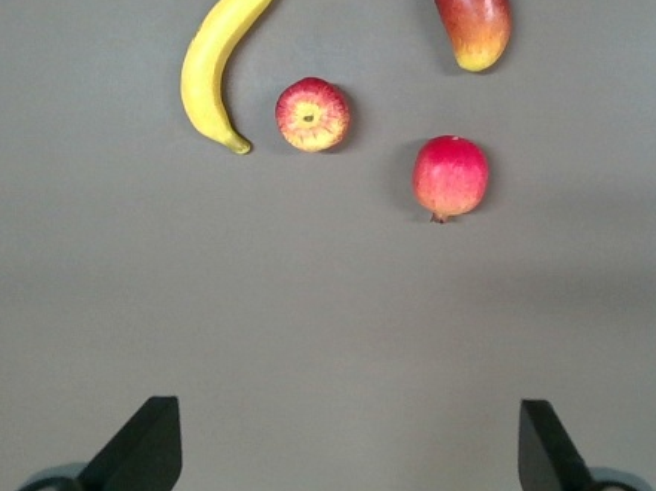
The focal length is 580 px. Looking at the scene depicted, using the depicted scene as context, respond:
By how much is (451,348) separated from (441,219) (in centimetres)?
15.7

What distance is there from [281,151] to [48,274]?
320mm

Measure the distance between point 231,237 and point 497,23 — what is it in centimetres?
36.3

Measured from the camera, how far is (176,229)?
26.47 inches

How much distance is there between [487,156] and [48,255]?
517mm

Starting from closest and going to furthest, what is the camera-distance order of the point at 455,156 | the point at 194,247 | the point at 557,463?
the point at 557,463 → the point at 455,156 → the point at 194,247

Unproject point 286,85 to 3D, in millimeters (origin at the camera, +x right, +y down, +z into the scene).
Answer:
(-44, -171, 614)

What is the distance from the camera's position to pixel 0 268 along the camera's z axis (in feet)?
2.370

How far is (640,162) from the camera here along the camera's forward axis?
0.562 metres

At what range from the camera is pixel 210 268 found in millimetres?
675

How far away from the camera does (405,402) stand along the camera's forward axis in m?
0.668

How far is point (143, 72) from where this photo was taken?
63.8cm

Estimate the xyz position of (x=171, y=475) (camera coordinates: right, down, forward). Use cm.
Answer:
(-4.0, 5.9, 15.7)

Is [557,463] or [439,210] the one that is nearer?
[557,463]

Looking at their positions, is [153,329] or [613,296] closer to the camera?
[613,296]

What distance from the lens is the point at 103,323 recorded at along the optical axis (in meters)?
0.715

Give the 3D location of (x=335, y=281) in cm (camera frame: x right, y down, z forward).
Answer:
(0.9, 4.0, 65.1)

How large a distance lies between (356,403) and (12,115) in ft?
1.673

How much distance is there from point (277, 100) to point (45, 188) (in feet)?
0.958

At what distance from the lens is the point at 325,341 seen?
0.670m

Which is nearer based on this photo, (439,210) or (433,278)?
(439,210)

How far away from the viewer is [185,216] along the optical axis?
26.25 inches

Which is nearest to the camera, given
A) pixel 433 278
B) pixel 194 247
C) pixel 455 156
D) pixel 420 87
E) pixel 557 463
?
pixel 557 463
